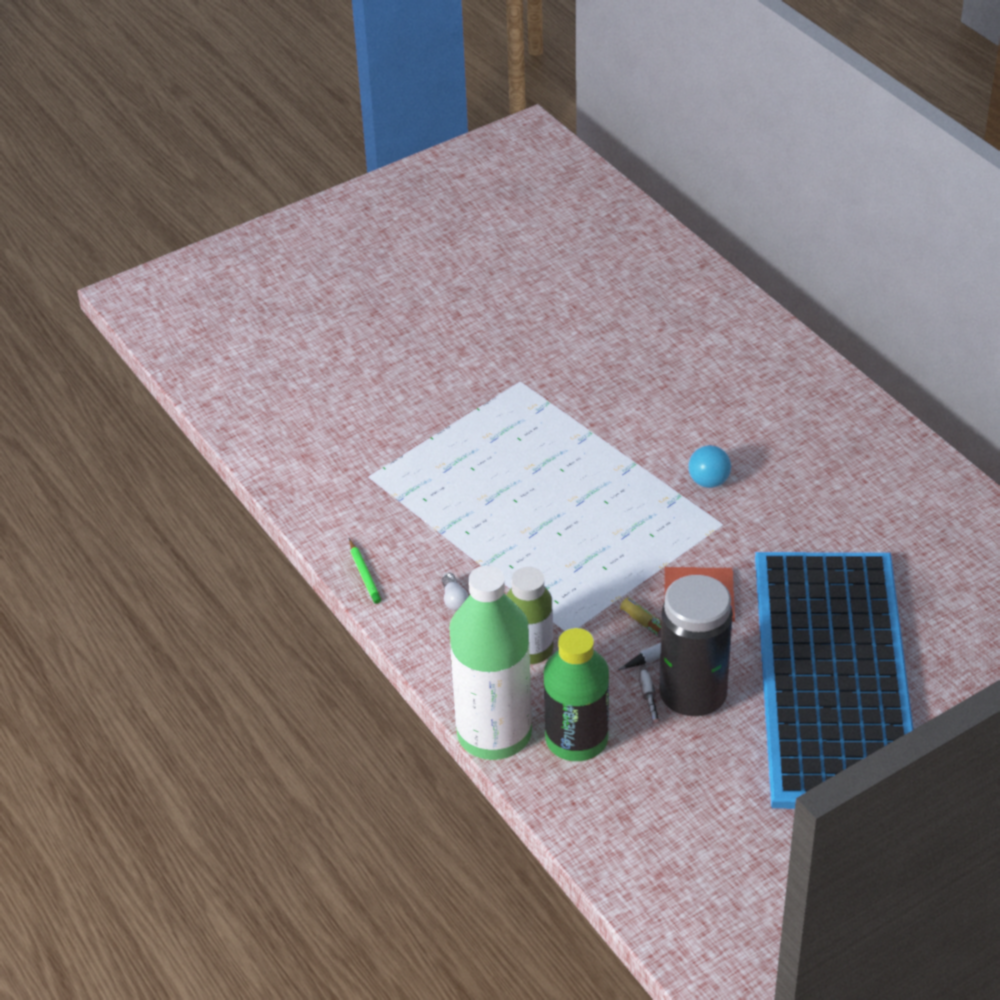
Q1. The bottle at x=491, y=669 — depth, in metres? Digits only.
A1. 1.84

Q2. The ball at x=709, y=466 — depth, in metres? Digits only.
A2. 2.13

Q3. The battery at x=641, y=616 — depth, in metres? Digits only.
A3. 2.02

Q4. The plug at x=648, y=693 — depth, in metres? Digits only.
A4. 1.96

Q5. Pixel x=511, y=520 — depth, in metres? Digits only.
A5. 2.14

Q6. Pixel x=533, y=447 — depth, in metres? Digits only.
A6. 2.21

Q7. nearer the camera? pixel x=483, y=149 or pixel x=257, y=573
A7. pixel x=483, y=149

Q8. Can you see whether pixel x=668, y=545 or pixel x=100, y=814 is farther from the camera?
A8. pixel x=100, y=814

